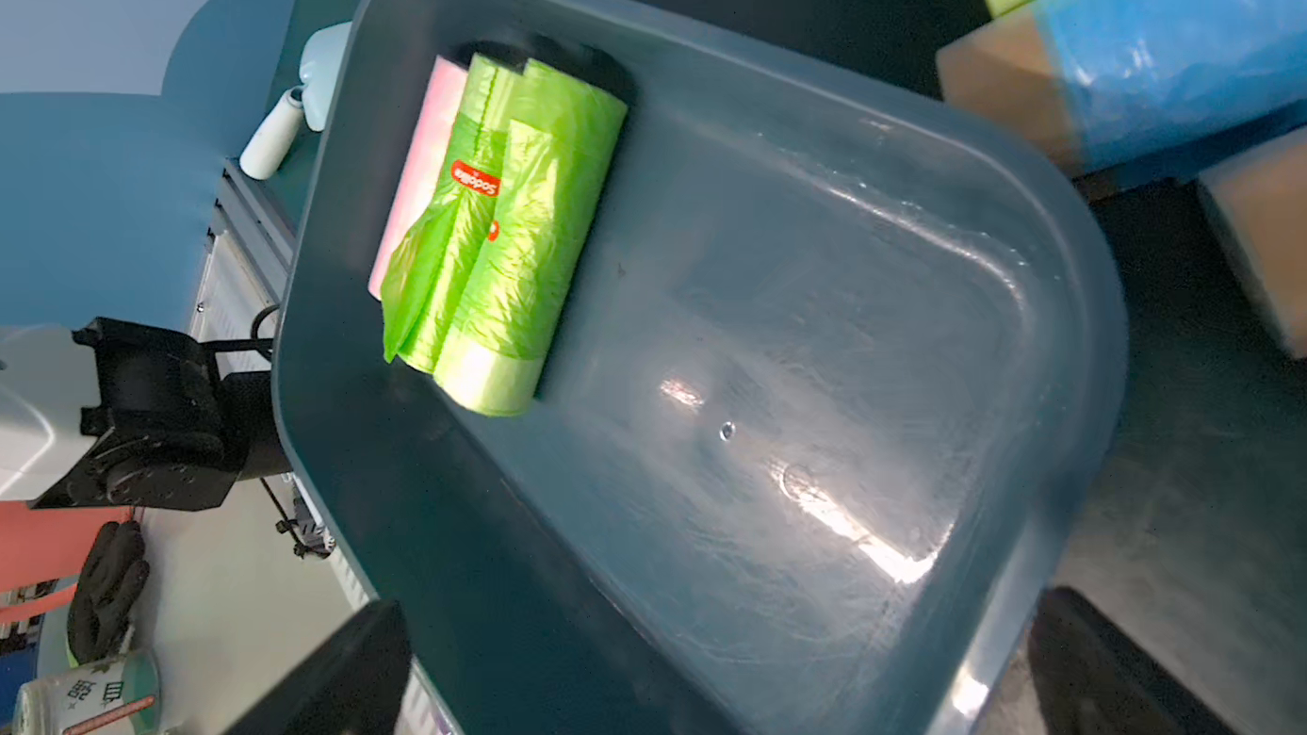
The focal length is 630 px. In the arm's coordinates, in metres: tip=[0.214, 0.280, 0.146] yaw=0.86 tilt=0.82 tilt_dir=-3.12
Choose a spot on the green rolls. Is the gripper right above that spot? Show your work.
Green rolls: at (514, 237)
Where the gripper would land: (954, 500)
Gap right in the picture: about -0.170 m
Gap up in the picture: about 0.091 m
Picture right, in the arm's axes = (cos(yaw), sin(yaw)) = (cos(0.86), sin(0.86)) = (0.652, 0.758)
Picture up, in the arm's axes = (-sin(yaw), cos(yaw)) = (-0.758, 0.652)
Move = gap right * picture right + gap up * picture up = -0.170 * (0.652, 0.758) + 0.091 * (-0.758, 0.652) = (-0.180, -0.070) m
Goal = tip + move = (0.214, 0.280) + (-0.180, -0.070) = (0.034, 0.210) m
Distance to move = sqrt((-0.180)^2 + (-0.070)^2) = 0.193 m
Lined up (within 0.02 m)? 0.193 >= 0.02, so no
